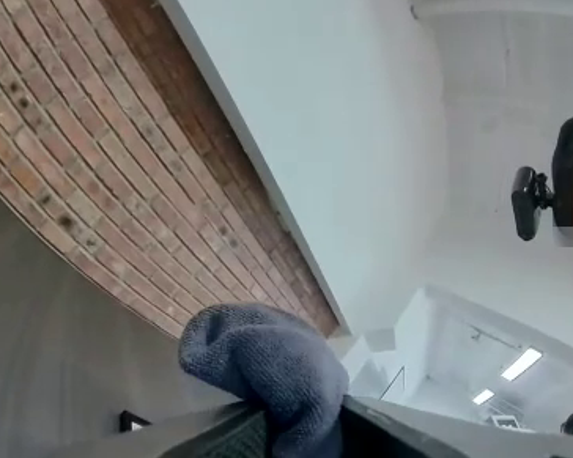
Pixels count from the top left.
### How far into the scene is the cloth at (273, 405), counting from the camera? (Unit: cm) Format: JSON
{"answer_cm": 7.9}

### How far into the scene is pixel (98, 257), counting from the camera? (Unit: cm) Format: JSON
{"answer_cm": 64.8}

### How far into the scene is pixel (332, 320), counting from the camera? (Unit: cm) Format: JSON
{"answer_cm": 154.6}

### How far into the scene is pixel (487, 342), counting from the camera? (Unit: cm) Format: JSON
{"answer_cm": 254.9}

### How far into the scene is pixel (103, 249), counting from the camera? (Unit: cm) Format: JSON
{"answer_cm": 65.7}

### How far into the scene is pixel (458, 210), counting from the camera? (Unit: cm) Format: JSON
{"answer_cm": 212.0}

